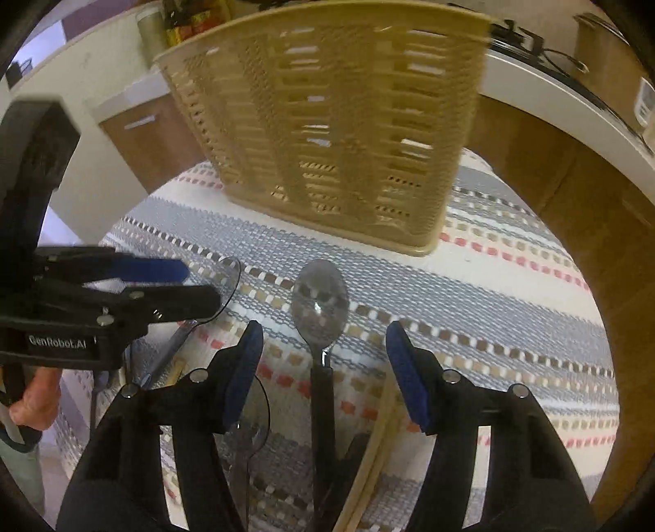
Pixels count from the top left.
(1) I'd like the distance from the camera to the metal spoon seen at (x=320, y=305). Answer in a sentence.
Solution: The depth is 152 millimetres.
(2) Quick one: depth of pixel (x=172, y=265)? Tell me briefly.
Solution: Somewhere near 164 millimetres.
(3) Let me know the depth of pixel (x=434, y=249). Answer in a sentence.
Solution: The depth is 167 millimetres.
